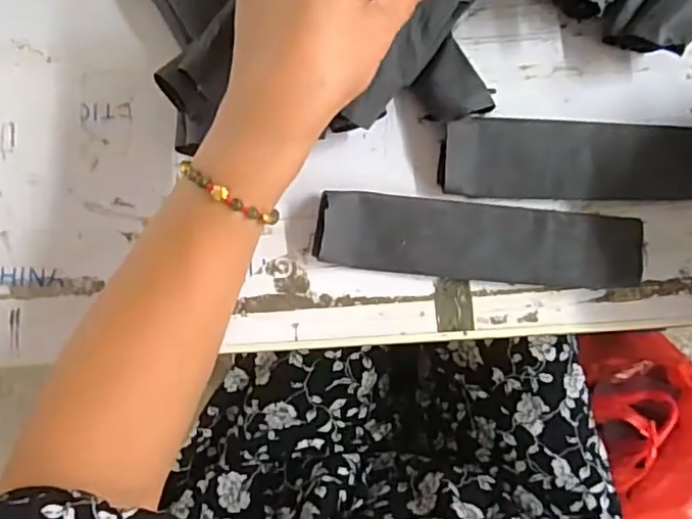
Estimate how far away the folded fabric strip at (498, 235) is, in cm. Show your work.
Edges: (315, 227), (642, 259)
True span ≈ 19.4 cm
Span in the image = √((642 − 315)² + (259 − 227)²) = 329 px
Focal length ≈ 630 px
Distance = focal length × true span / span in the image = 630 × 19.4 / 329 = 37.1 cm
